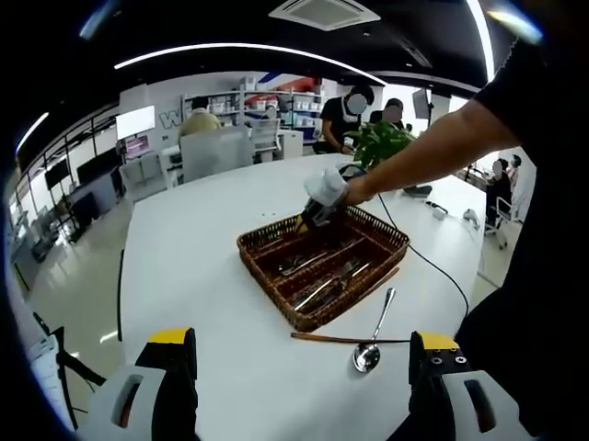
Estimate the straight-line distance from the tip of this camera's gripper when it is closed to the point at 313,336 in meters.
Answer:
0.200

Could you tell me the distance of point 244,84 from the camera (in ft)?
11.128

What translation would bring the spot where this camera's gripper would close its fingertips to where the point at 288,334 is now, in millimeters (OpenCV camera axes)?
(-26, 110, 169)

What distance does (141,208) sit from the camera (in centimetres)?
64.4

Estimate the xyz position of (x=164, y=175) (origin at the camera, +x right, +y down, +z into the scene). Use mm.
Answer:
(-1269, -567, 1337)

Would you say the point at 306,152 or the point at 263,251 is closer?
the point at 263,251

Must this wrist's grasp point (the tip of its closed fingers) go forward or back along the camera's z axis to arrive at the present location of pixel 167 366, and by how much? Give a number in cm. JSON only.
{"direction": "back", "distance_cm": 6.8}

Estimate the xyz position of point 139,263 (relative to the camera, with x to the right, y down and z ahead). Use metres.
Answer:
(-0.453, 0.069, 0.382)

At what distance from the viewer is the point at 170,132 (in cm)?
314.7

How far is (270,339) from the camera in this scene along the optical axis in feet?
0.927

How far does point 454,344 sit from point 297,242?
1.264ft

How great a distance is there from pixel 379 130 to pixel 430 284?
2.193 feet

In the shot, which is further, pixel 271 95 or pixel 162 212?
pixel 271 95

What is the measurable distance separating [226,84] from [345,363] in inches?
206.03

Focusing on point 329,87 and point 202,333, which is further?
point 329,87

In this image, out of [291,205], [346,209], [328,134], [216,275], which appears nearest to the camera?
[216,275]

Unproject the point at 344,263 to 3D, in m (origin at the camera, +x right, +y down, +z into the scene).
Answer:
(0.086, 0.056, 0.422)

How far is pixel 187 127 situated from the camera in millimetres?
1488

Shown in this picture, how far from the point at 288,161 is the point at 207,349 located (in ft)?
3.682

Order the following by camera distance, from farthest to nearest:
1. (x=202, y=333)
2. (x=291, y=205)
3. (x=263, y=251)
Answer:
(x=291, y=205) → (x=263, y=251) → (x=202, y=333)

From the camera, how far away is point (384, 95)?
4.128 metres

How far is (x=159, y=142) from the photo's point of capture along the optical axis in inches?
121.94

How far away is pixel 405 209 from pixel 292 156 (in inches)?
105.88

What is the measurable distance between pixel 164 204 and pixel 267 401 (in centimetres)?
81.3

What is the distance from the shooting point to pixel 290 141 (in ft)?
9.321

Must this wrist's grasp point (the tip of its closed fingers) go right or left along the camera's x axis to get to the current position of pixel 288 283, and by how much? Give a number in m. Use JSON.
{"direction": "left", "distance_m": 0.028}

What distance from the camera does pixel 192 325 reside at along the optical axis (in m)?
0.276
